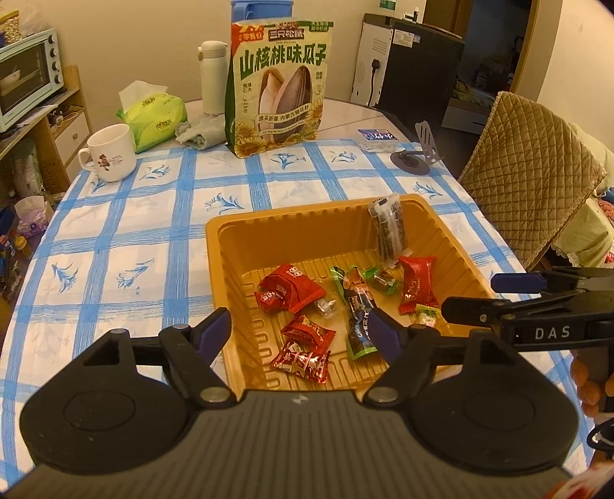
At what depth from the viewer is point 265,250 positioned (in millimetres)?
324

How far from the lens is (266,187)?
1.468 ft

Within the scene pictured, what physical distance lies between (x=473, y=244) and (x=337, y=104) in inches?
21.99

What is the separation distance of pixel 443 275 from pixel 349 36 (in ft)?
3.601

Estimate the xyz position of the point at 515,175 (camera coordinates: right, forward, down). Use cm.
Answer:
(66.9, 68.0, -20.9)

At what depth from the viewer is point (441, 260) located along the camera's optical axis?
1.040 ft

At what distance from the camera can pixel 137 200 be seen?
40.5 centimetres

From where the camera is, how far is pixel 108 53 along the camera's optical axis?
0.793 meters

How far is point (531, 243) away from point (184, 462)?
3.104ft

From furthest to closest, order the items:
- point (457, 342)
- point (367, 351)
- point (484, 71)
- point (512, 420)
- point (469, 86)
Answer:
point (484, 71), point (469, 86), point (367, 351), point (457, 342), point (512, 420)

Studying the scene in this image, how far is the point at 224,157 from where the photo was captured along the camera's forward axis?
0.501 m

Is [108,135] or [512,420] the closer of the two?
[512,420]

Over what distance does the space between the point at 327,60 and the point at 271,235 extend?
36.3cm

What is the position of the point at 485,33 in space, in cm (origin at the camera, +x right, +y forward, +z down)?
(260.0, 251.9, -293.0)

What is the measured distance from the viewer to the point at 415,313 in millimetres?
304

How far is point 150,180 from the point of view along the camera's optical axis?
441 mm

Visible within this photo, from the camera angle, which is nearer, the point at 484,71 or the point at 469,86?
the point at 469,86

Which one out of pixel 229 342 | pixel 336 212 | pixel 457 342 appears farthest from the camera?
pixel 336 212

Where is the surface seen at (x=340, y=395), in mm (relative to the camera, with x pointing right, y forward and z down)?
(10, 60, 36)

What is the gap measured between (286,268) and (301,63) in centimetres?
35.7

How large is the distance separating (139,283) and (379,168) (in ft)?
1.480

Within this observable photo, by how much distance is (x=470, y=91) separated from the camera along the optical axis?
2600mm
